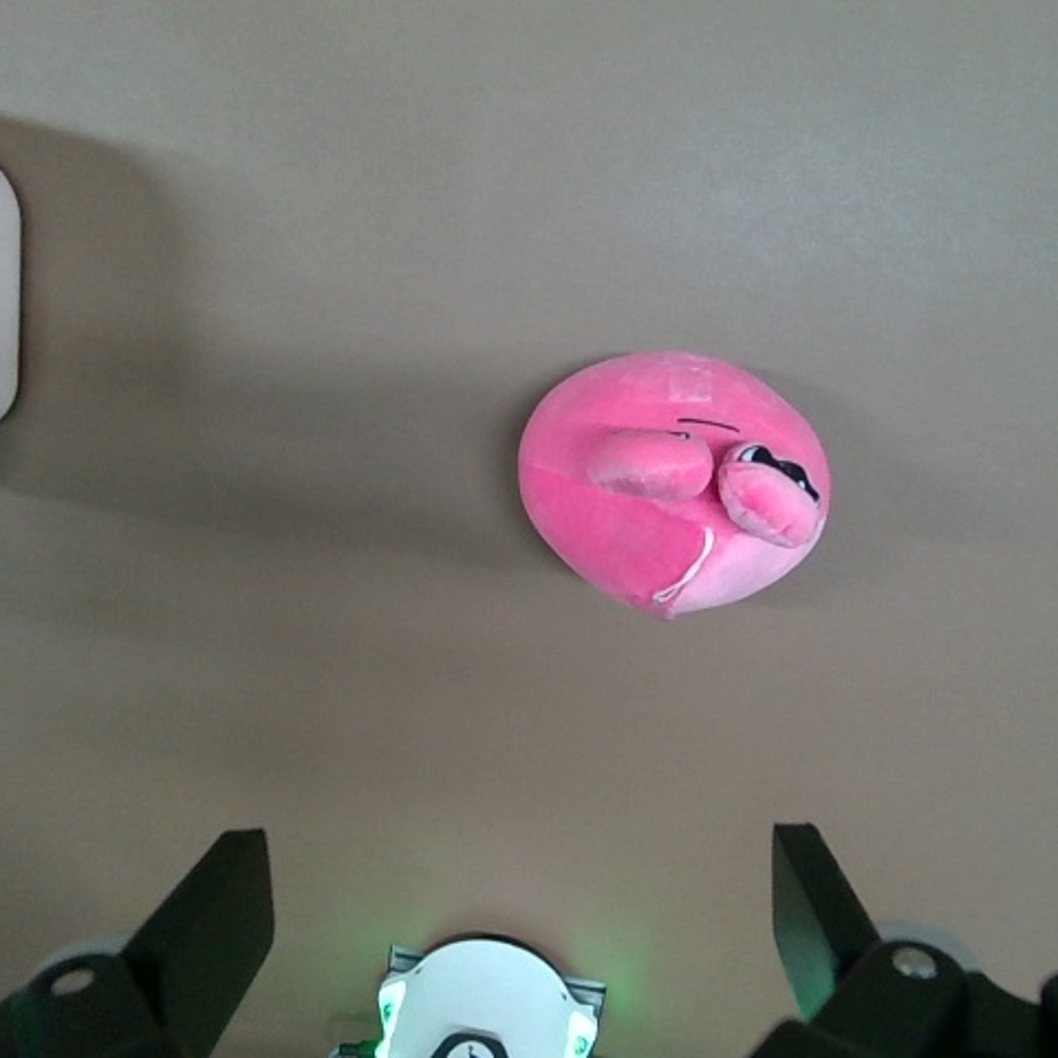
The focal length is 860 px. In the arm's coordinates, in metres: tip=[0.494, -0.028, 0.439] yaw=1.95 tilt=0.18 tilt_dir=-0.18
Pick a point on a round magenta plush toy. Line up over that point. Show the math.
Round magenta plush toy: at (673, 479)
Where the gripper would land: (608, 494)
Gap right in the image: about 0.033 m
Gap up in the image: about 0.019 m
Image right, in the arm's axes = (cos(yaw), sin(yaw)) = (cos(1.95), sin(1.95)) = (-0.370, 0.929)
Image up, in the arm's axes = (-sin(yaw), cos(yaw)) = (-0.929, -0.370)
Move = gap right * image right + gap up * image up = 0.033 * (-0.370, 0.929) + 0.019 * (-0.929, -0.370) = (-0.030, 0.024) m
Goal = tip + move = (0.494, -0.028) + (-0.030, 0.024) = (0.464, -0.004) m
Length of the move = sqrt((-0.030)^2 + 0.024^2) = 0.038 m
Lined up already (within 0.02 m)? 0.038 >= 0.02, so no
